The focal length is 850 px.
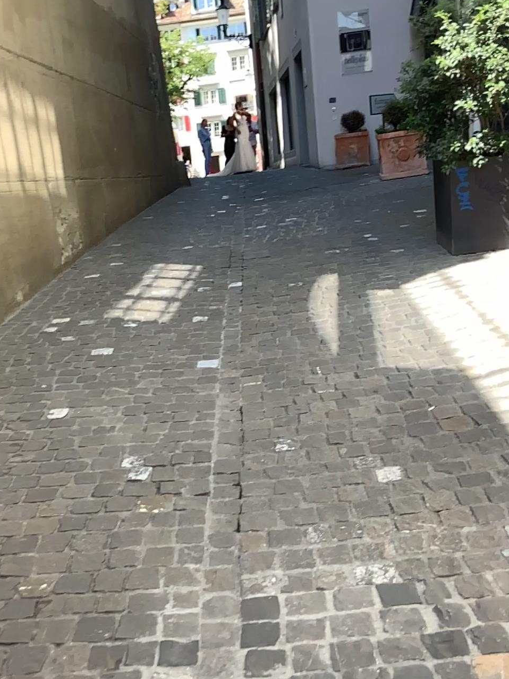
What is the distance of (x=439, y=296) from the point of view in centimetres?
464

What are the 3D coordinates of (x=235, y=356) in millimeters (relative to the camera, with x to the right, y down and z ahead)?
(-92, 83, 4203)

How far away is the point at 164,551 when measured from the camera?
8.34 feet

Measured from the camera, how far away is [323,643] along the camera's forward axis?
2069mm

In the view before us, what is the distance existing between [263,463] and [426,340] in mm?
1318

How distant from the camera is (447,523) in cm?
251

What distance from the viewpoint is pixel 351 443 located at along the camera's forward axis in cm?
312

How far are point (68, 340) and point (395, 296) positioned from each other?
184 cm

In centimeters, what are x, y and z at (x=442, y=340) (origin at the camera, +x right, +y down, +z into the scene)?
(87, 0, 399)

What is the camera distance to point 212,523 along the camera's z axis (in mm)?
2683

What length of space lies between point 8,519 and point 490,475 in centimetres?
157

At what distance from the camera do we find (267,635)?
212 cm

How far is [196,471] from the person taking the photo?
3041 millimetres

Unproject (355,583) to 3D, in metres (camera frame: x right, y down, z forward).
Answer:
(0.27, 0.65, 2.29)

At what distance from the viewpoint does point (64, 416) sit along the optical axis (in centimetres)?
361
